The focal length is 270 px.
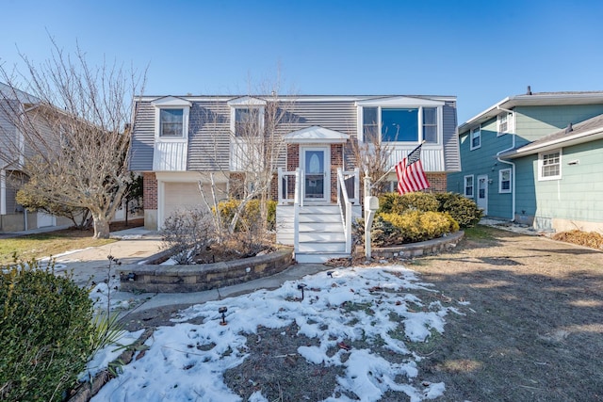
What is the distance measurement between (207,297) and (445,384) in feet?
9.95

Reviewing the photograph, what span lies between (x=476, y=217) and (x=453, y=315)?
23.1 ft

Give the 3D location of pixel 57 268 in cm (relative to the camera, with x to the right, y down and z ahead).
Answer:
(-486, 135, 541)

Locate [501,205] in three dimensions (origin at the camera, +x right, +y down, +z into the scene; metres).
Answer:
(9.35, 0.22, 12.66)

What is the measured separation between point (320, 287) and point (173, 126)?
32.9 ft

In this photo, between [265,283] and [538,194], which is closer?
[265,283]

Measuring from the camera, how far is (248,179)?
764cm

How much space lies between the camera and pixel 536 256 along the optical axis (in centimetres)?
603

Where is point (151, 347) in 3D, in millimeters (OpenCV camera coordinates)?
(-1369, 1339, 2471)

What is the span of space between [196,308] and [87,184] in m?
7.96

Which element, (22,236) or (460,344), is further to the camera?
(22,236)

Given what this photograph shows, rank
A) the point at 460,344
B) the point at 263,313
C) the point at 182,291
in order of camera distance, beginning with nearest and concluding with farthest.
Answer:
the point at 460,344, the point at 263,313, the point at 182,291

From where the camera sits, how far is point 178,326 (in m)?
2.86

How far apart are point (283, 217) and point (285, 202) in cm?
127

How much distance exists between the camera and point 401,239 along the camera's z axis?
20.8ft

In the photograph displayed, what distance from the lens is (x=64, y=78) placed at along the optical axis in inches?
312

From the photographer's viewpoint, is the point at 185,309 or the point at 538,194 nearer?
the point at 185,309

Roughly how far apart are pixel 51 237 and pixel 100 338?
9.86m

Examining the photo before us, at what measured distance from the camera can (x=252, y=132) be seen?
817cm

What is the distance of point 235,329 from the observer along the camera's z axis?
279cm

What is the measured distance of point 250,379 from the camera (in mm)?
2111

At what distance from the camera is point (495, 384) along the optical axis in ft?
6.91

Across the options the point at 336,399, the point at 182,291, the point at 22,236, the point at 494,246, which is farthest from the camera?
the point at 22,236
